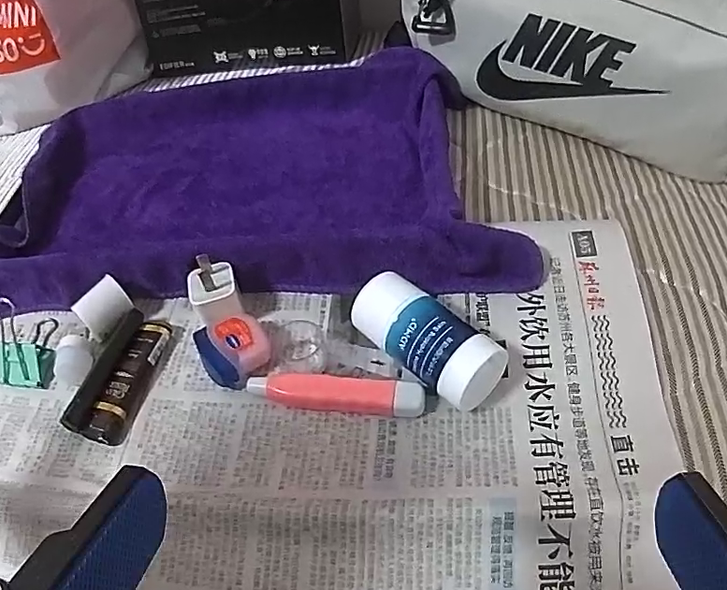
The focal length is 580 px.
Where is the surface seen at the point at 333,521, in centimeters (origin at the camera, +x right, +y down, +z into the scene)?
(-1.4, 9.7, 23.5)

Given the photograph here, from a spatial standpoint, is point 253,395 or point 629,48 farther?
point 629,48

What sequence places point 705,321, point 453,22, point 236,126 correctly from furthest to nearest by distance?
point 236,126 → point 453,22 → point 705,321

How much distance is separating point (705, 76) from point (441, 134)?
187 millimetres

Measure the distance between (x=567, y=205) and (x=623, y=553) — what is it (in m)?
0.233

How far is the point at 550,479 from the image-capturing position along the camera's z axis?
9.27 inches

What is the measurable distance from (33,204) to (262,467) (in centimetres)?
29.8

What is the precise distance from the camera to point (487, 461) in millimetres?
249

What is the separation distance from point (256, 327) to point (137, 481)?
0.657 ft

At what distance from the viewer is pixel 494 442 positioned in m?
0.257

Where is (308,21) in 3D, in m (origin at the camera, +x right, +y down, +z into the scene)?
(-0.056, -0.260, 0.504)

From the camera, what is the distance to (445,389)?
0.257 m

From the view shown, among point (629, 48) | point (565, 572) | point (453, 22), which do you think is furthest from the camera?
point (453, 22)

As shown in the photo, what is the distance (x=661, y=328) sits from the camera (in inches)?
11.29

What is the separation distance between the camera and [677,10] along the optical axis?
309 millimetres

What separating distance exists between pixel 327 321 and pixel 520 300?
0.108 m

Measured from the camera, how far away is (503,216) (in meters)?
0.361

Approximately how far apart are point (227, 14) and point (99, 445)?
1.368ft

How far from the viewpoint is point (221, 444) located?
0.273m

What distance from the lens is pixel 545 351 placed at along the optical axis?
286mm

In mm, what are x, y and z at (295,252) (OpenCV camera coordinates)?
(-38, -23, 314)

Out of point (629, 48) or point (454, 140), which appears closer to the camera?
point (629, 48)

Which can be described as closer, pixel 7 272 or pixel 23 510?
pixel 23 510
